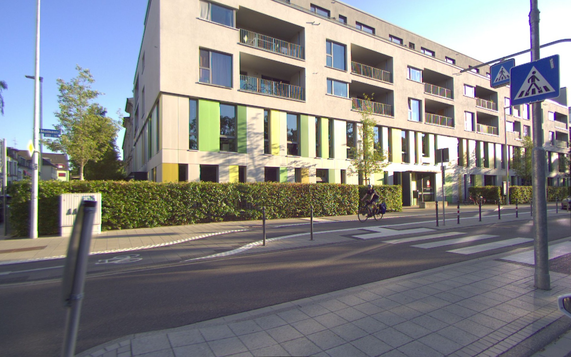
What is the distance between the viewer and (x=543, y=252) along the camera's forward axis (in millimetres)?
6508

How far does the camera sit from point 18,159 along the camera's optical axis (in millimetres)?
66847

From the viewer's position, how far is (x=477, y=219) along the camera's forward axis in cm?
1394

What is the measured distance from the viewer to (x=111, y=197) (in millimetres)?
11134

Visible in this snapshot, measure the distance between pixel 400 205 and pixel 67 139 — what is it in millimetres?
21691

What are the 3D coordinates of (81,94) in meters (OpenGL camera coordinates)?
(-8.73, 3.50, -12.36)

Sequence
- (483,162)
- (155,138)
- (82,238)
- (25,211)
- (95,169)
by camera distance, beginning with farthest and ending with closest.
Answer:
(483,162) > (95,169) > (155,138) > (25,211) > (82,238)

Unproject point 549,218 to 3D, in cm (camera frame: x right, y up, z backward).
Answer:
(1277, -176, -1427)

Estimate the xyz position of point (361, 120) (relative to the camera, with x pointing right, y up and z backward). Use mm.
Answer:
(4985, 3872, -19807)

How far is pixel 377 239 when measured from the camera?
889 centimetres

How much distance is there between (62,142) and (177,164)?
5941 mm

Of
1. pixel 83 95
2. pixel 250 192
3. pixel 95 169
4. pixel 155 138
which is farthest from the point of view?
pixel 95 169

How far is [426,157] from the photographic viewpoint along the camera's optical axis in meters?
28.4

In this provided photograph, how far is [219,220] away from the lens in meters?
13.6

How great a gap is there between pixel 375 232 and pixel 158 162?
40.5ft

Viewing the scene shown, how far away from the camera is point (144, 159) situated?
2376 centimetres

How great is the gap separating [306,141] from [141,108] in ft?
48.3

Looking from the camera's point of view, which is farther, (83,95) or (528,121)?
(528,121)

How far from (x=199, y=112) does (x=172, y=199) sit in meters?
6.66

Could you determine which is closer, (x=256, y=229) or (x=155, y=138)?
(x=256, y=229)

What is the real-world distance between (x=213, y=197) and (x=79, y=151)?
5.53 meters

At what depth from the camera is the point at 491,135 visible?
35.1 m

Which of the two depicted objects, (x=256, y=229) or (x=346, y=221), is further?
(x=346, y=221)
